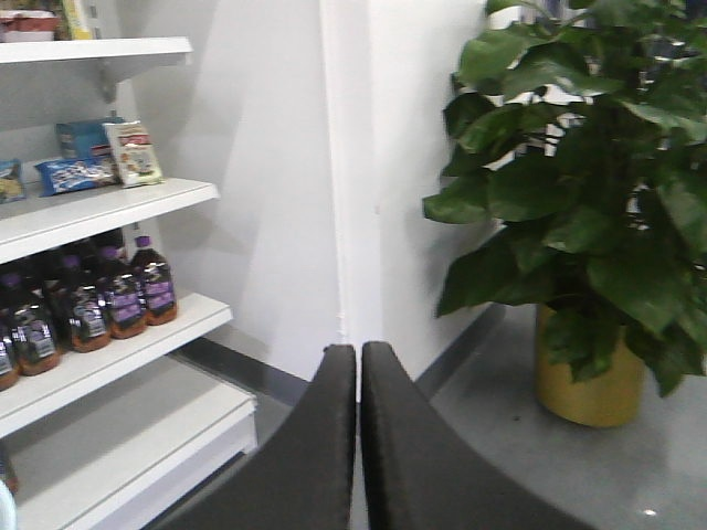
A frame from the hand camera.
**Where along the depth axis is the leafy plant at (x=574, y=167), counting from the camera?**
approx. 127.5 centimetres

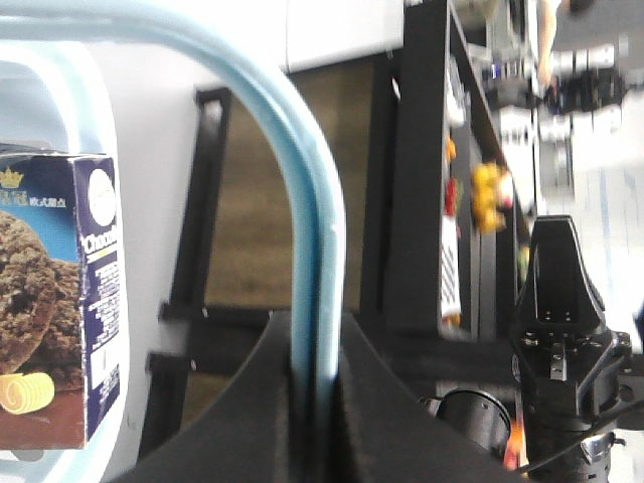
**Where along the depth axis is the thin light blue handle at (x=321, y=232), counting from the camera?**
approx. 9.2 centimetres

